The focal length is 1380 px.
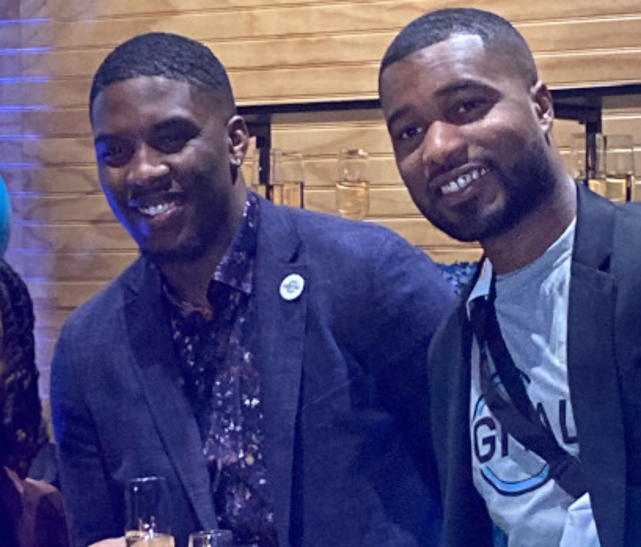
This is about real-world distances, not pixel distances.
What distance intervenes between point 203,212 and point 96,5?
2167 millimetres

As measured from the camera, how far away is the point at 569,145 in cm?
374

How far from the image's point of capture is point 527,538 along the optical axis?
79.9 inches

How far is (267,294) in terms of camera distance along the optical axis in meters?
2.52

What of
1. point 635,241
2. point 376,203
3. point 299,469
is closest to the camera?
point 635,241

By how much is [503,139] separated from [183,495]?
2.84 feet

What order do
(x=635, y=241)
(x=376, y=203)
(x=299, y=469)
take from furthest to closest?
1. (x=376, y=203)
2. (x=299, y=469)
3. (x=635, y=241)

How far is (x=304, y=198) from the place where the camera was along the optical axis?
411 cm

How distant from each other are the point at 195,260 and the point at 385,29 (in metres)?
1.81

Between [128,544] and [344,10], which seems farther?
[344,10]

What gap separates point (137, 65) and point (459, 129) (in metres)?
0.67

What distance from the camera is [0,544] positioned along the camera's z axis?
7.82ft

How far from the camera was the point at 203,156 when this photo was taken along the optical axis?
8.10 feet

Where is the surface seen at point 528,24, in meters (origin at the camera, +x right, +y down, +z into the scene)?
(0.60, -0.72, 4.02)

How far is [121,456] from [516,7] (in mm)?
2092

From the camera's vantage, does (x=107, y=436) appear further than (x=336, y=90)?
No

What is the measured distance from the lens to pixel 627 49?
3951 mm

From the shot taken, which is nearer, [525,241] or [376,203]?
[525,241]

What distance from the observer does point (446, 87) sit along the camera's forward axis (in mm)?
2105

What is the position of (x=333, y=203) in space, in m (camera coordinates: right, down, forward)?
(0.04, -0.21, 4.24)

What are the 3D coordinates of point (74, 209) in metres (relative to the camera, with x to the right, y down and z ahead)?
(-0.81, -0.21, 4.50)

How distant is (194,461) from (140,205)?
1.52 ft

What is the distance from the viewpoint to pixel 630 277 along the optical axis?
1.96m
